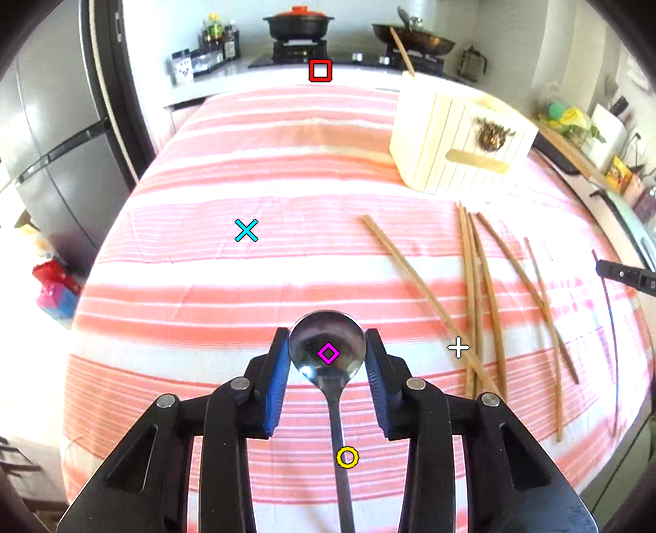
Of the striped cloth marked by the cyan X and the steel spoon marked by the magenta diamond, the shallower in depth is the steel spoon.
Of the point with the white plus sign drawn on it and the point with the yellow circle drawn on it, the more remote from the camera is the point with the white plus sign drawn on it.
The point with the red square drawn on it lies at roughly 19.8 inches from the camera.
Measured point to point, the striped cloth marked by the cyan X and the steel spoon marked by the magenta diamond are 6.3 inches apart.
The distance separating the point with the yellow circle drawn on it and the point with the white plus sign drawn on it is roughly 4.5 inches.
